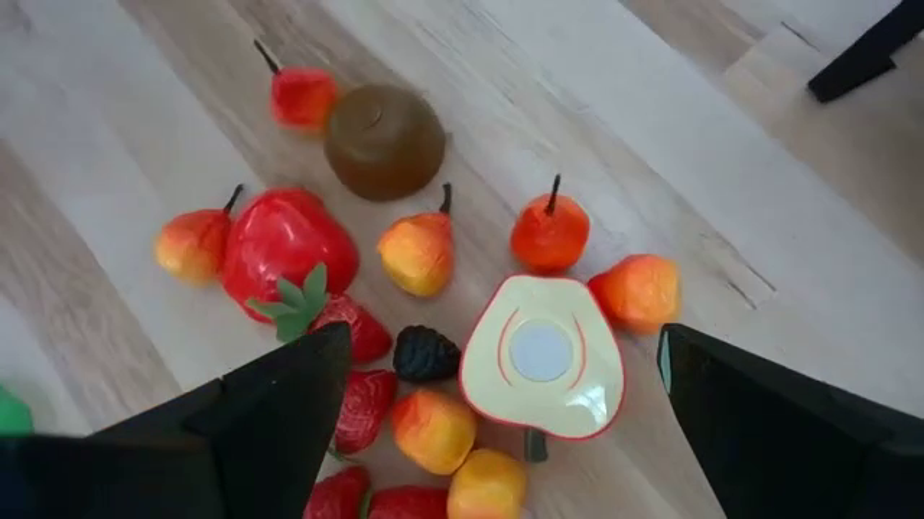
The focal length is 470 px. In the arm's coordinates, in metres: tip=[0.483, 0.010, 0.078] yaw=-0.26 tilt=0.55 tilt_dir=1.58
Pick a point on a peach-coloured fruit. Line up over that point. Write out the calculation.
Peach-coloured fruit: pixel (435, 424)
Where the gripper would land: (521, 342)
Error right in the picture ≈ -0.032 m
Error up in the picture ≈ -0.029 m
Picture right, in the arm's axes = (cos(yaw), sin(yaw)) = (cos(-0.26), sin(-0.26)) = (0.966, -0.257)
Picture up, in the arm's axes = (-sin(yaw), cos(yaw)) = (0.257, 0.966)
Move = error right × picture right + error up × picture up = -0.032 × (0.966, -0.257) + (-0.029) × (0.257, 0.966) = (-0.038, -0.020) m
Target = tip + move = (0.483, 0.010) + (-0.038, -0.020) = (0.445, -0.010) m
Distance to move = √((-0.038)² + (-0.020)²) = 0.043 m
Lined up to begin with (within 0.02 m)? 0.043 ≥ 0.02, so no
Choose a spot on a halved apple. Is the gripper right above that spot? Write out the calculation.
Halved apple: pixel (540, 374)
Where the gripper would land: (521, 342)
Error right in the picture ≈ 0.006 m
Error up in the picture ≈ -0.011 m
Picture right, in the arm's axes = (cos(yaw), sin(yaw)) = (cos(-0.26), sin(-0.26)) = (0.966, -0.257)
Picture up, in the arm's axes = (-sin(yaw), cos(yaw)) = (0.257, 0.966)
Move = error right × picture right + error up × picture up = 0.006 × (0.966, -0.257) + (-0.011) × (0.257, 0.966) = (0.003, -0.012) m
Target = tip + move = (0.483, 0.010) + (0.003, -0.012) = (0.486, -0.002) m
Distance to move = √(0.003² + (-0.012)²) = 0.012 m
Lined up (within 0.02 m)? 0.012 < 0.02, so yes
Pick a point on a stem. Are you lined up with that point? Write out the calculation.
Stem: pixel (550, 208)
Where the gripper would land: (521, 342)
Error right in the picture ≈ 0.012 m
Error up in the picture ≈ 0.046 m
Picture right, in the arm's axes = (cos(yaw), sin(yaw)) = (cos(-0.26), sin(-0.26)) = (0.966, -0.257)
Picture up, in the arm's axes = (-sin(yaw), cos(yaw)) = (0.257, 0.966)
Move = error right × picture right + error up × picture up = 0.012 × (0.966, -0.257) + 0.046 × (0.257, 0.966) = (0.023, 0.041) m
Target = tip + move = (0.483, 0.010) + (0.023, 0.041) = (0.506, 0.051) m
Distance to move = √(0.023² + 0.041²) = 0.047 m
Lined up (within 0.02 m)? 0.047 ≥ 0.02, so no
